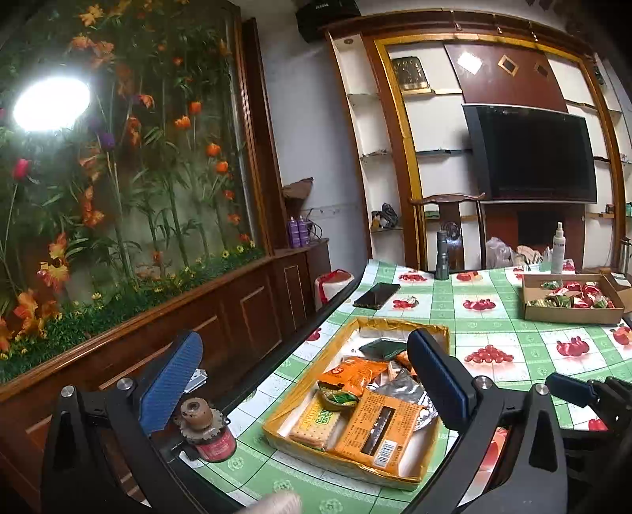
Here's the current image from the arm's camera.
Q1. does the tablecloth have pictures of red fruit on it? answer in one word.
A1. yes

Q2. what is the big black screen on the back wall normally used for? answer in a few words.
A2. watching shows and videos

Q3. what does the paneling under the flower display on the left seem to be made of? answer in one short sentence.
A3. it seems to be made of dark brown wood.

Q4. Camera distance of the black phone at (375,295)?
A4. 25.1 in

